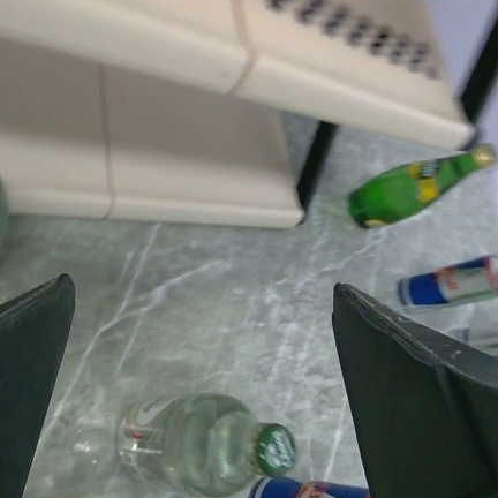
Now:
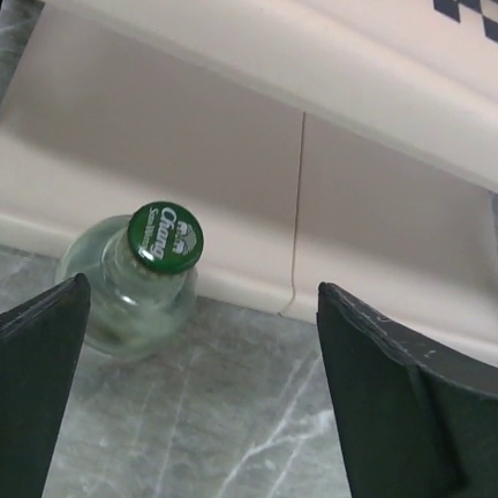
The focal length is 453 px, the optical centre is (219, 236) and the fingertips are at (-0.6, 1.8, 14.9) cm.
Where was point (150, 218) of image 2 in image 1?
out of view
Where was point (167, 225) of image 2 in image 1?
out of view
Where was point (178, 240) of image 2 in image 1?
out of view
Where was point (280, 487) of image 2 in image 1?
[131, 349]
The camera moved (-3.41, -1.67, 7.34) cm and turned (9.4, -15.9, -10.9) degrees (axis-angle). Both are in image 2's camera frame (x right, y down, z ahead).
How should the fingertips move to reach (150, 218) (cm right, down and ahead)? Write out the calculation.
Match in image 1: out of view, so can't triangulate
Estimated depth ≈ 15.4 cm
Right of the camera = (x − centre x) × depth ÷ focal length = (150 − 219) × 15.4 ÷ 453 = -2.3 cm
Down from the camera = (y − centre y) × depth ÷ focal length = (218 − 236) × 15.4 ÷ 453 = -0.6 cm
From the fingertips = (right, down, depth) − fingertips = (-2.3, -0.6, 15.4) − (-0.6, 1.8, 14.9) = (-1.7, -2.4, 0.5) cm
Would the fingertips close on that exact spot? no
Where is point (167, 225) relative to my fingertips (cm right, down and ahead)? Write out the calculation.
Match in image 1: out of view, so can't triangulate
Estimated depth ≈ 15.5 cm
Right of the camera = (x − centre x) × depth ÷ focal length = (167 − 219) × 15.5 ÷ 453 = -1.8 cm
Down from the camera = (y − centre y) × depth ÷ focal length = (225 − 236) × 15.5 ÷ 453 = -0.4 cm
From the fingertips = (right, down, depth) − fingertips = (-1.8, -0.4, 15.5) − (-0.6, 1.8, 14.9) = (-1.2, -2.2, 0.6) cm
Would the fingertips close on that exact spot? no
